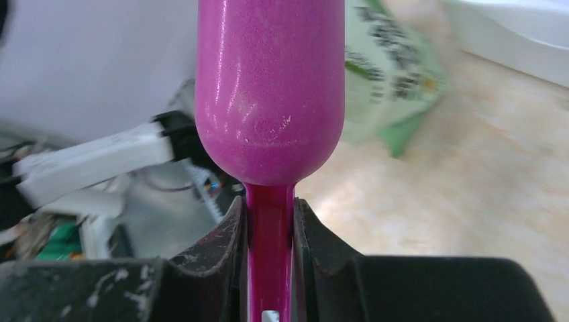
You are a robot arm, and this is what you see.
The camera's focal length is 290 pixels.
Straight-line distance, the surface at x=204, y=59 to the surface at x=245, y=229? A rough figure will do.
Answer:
2 in.
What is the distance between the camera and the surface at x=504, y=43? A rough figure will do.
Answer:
12 in.
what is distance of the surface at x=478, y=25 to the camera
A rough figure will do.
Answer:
12 in.
